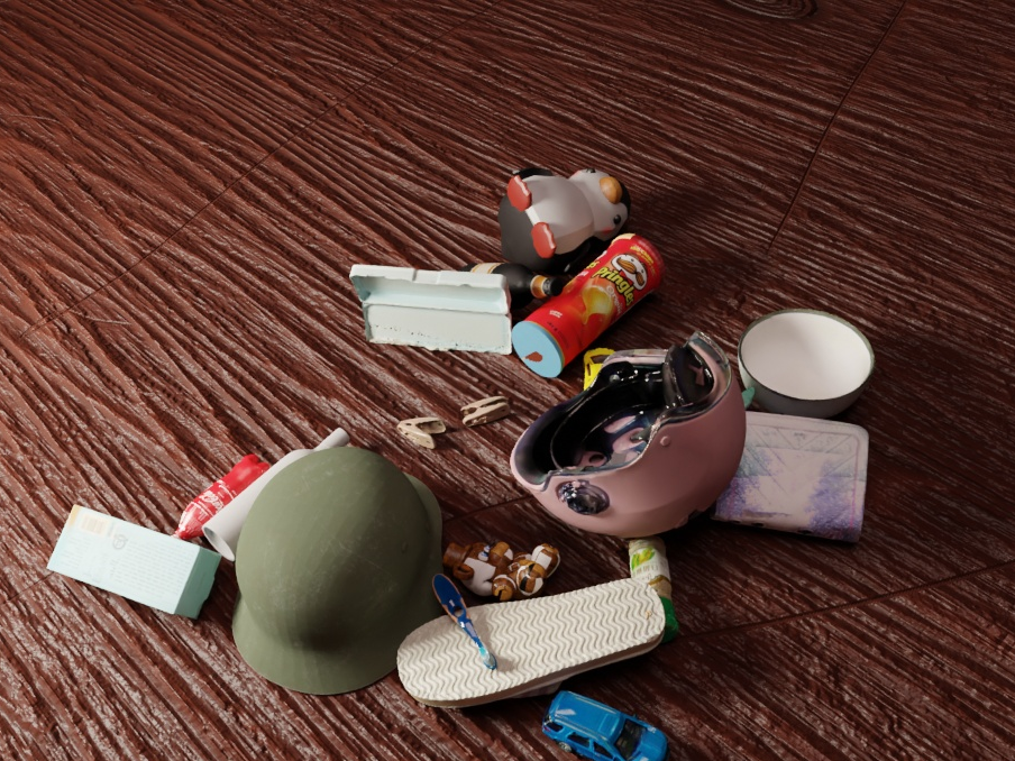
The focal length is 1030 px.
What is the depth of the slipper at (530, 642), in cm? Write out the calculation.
Opposite edges: (397, 670), (666, 618)
Actual size parallel to the image plane: about 26.7 cm
Apparent size = sqrt((666 - 397)^2 + (670 - 618)^2) = 274 px
Depth = focal length * actual size / apparent size = 1030 * 26.7 / 274 = 100.4 cm
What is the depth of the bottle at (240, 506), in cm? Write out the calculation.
Opposite edges: (341, 427), (218, 553)
Actual size parallel to the image plane: about 20.1 cm
Apparent size = sqrt((341 - 218)^2 + (553 - 427)^2) = 176 px
Depth = focal length * actual size / apparent size = 1030 * 20.1 / 176 = 117.6 cm
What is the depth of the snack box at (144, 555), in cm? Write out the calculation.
Opposite edges: (58, 537), (211, 588)
Actual size parallel to the image plane: about 17.2 cm
Apparent size = sqrt((211 - 58)^2 + (588 - 537)^2) = 161 px
Depth = focal length * actual size / apparent size = 1030 * 17.2 / 161 = 110.0 cm
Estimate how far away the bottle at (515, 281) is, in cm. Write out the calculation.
Opposite edges: (465, 266), (554, 296)
Actual size parallel to the image plane: about 12.1 cm
Apparent size = sqrt((554 - 465)^2 + (296 - 266)^2) = 94 px
Depth = focal length * actual size / apparent size = 1030 * 12.1 / 94 = 132.6 cm
